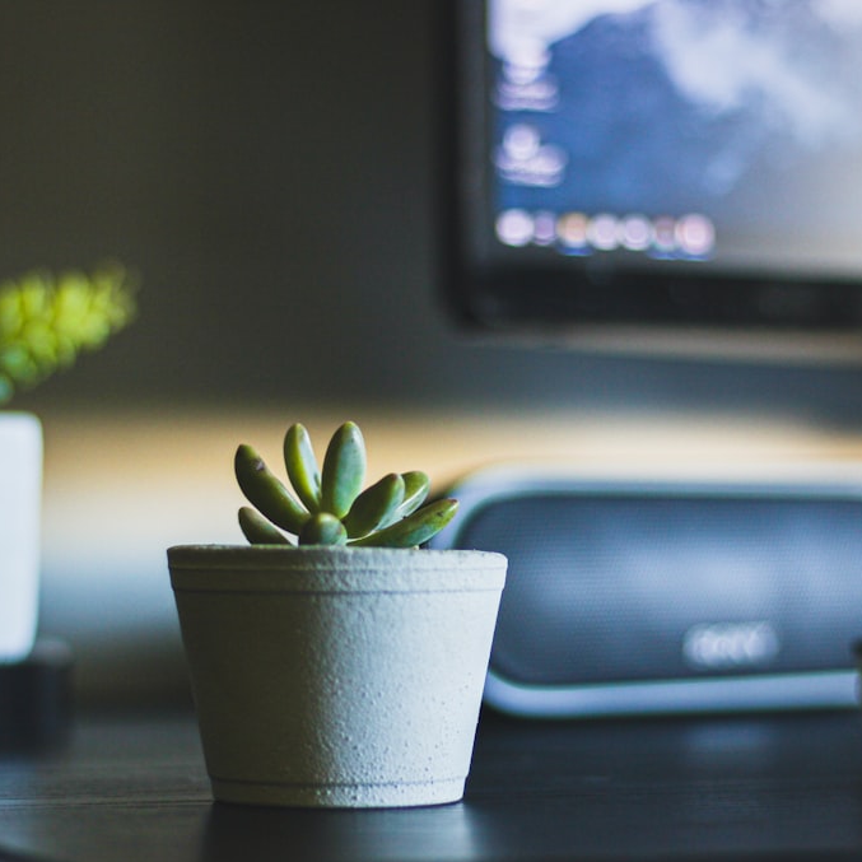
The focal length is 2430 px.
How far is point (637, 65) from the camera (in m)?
0.86
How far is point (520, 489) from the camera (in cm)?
84.6
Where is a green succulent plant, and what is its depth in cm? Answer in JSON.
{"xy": [335, 498], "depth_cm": 57.5}
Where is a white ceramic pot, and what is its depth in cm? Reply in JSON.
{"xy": [336, 670], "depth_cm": 55.2}
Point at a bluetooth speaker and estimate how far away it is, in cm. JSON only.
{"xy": [707, 585], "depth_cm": 87.7}
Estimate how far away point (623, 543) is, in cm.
86.3
